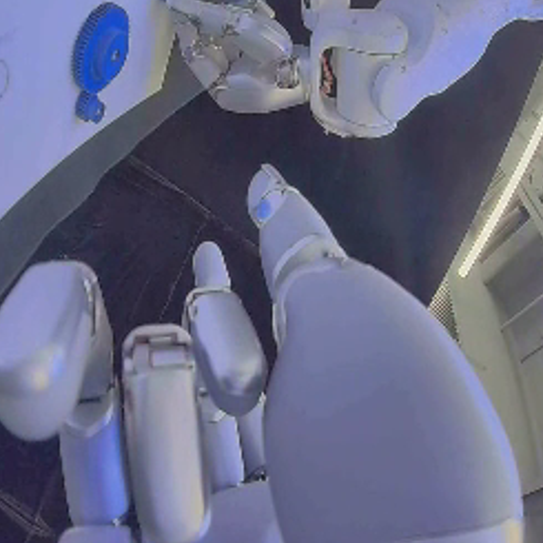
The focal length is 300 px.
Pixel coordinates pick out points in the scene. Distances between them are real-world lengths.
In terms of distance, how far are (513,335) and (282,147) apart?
2811 mm

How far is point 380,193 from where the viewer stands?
1118 millimetres

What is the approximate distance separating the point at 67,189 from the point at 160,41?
0.170 m

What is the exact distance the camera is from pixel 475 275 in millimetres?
2540

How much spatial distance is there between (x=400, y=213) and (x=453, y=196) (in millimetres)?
267

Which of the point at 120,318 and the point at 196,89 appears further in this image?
the point at 120,318

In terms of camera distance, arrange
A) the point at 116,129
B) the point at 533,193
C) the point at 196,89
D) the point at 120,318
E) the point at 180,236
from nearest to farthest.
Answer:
the point at 116,129 → the point at 196,89 → the point at 120,318 → the point at 180,236 → the point at 533,193

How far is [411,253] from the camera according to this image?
1.207 m

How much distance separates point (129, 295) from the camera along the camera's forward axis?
76.2 centimetres

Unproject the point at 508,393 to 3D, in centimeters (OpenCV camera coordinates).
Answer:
(190.5, 76.2, 184.5)

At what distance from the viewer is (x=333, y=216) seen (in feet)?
3.697

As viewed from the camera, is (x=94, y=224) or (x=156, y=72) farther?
(x=94, y=224)

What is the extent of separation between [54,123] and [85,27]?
2.54 inches

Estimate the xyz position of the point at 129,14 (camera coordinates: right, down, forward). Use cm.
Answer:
(-13.0, -18.7, 22.0)

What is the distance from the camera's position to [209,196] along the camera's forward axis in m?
1.042

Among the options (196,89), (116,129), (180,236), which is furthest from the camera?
(180,236)

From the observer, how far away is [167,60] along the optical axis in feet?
1.137

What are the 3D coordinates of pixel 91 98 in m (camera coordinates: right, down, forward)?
(-0.152, -0.118, 0.214)

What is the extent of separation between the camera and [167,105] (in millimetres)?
432

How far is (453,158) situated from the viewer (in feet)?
3.533

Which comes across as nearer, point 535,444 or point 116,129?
point 116,129

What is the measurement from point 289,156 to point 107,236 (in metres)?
0.645

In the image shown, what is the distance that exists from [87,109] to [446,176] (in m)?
1.268
